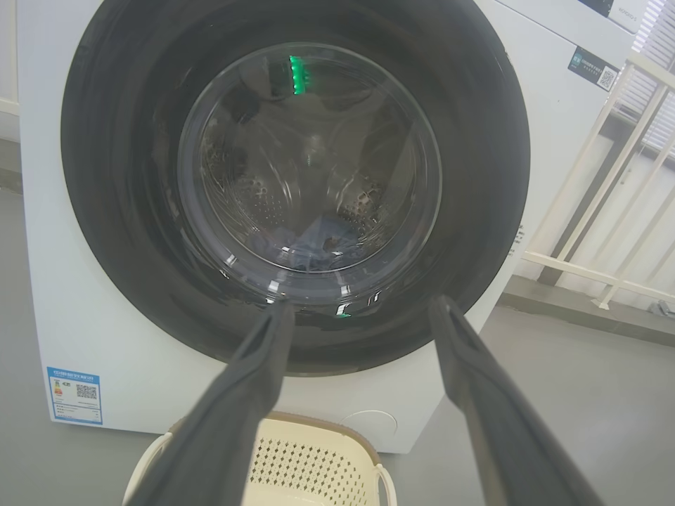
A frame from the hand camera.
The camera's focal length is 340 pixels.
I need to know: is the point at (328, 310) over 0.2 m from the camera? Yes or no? Yes
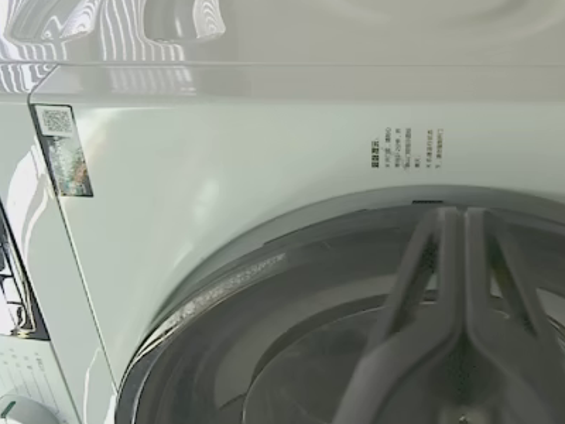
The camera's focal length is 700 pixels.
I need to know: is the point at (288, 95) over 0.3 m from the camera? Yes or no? Yes
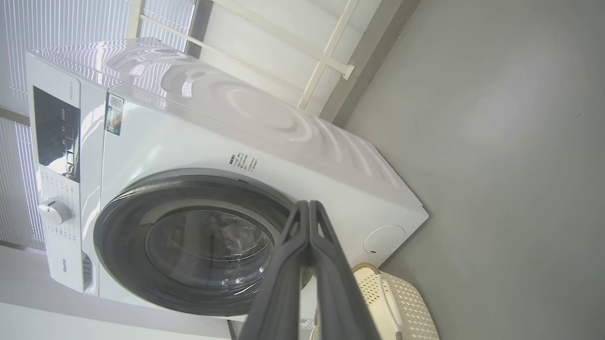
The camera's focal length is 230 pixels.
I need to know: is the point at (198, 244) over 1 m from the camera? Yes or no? No
